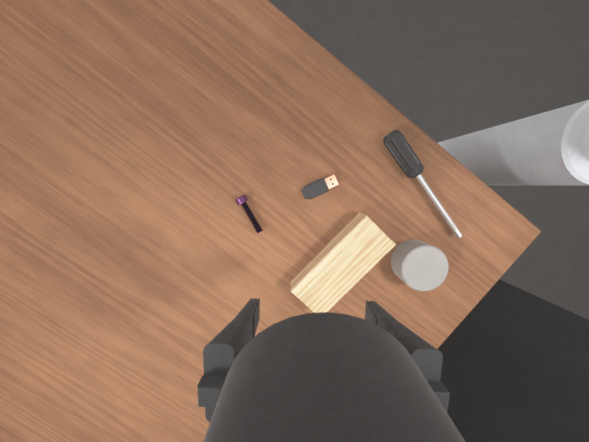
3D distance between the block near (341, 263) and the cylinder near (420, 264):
8.0 cm
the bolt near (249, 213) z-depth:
28.9 cm
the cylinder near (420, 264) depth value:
27.6 cm
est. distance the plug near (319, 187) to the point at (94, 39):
27.1 cm
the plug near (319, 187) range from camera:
28.7 cm
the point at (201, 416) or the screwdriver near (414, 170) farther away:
the point at (201, 416)
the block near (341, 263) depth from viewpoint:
27.5 cm
